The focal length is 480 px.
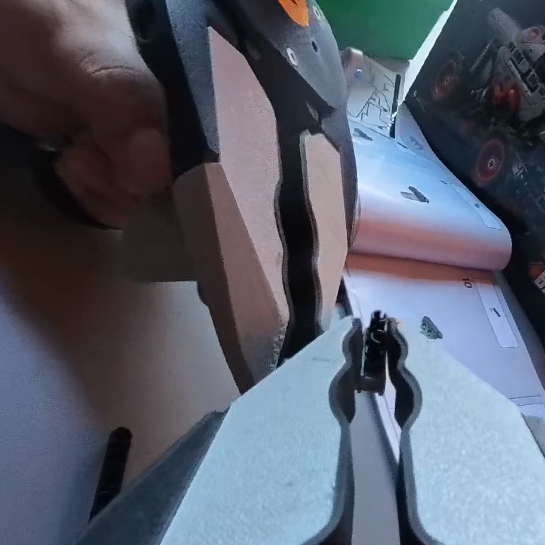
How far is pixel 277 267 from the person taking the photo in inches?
5.47

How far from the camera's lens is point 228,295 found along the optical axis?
5.21 inches

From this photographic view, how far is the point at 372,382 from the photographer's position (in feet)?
0.429

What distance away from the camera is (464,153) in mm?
374

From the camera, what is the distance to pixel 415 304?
11.17 inches

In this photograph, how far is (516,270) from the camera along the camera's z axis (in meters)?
0.325

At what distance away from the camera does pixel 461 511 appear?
65 millimetres

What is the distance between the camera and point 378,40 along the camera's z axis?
46.1 cm

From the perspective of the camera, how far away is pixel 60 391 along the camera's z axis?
0.199 metres
